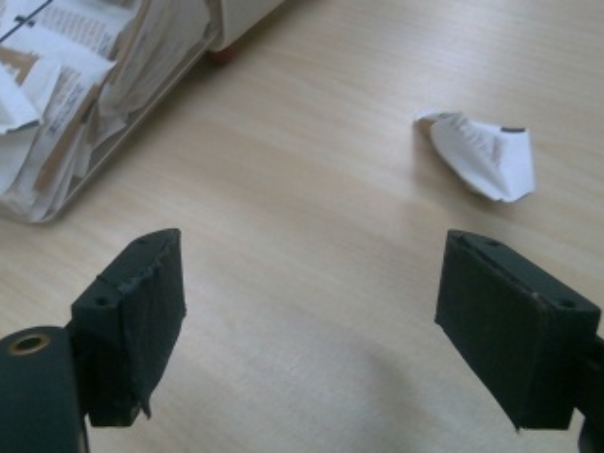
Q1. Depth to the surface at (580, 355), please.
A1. 7 cm

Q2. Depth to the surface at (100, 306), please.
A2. 6 cm

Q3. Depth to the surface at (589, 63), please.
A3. 24 cm

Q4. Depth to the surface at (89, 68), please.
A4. 14 cm

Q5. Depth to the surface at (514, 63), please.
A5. 24 cm

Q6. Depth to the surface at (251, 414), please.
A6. 11 cm

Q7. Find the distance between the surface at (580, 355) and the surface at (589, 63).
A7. 24 cm

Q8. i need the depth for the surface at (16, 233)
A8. 14 cm

